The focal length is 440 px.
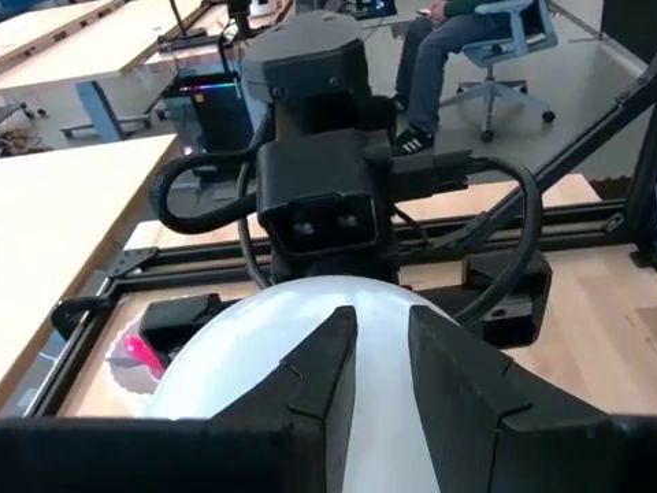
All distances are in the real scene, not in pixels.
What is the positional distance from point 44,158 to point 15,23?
158.1cm

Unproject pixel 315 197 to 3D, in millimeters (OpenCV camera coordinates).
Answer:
(-5, -18, 165)

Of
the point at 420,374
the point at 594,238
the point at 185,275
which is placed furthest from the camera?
the point at 185,275

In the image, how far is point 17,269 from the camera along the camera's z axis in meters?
0.697

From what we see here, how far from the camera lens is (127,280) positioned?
1.914ft

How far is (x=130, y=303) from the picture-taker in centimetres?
57.5

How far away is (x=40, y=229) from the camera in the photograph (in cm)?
76.9

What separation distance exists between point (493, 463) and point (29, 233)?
0.883 m

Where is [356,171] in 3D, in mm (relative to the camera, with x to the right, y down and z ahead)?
(11, -28, 169)

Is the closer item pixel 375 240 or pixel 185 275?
pixel 375 240

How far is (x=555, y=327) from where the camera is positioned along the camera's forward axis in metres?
0.431

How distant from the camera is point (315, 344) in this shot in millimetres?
81

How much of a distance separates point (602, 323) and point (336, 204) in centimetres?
38.4

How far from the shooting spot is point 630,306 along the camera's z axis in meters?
0.432

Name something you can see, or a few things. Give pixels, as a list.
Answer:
- globe (377,296)

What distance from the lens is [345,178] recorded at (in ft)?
0.548

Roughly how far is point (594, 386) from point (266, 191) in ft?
1.202

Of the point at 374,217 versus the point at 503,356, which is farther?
the point at 374,217
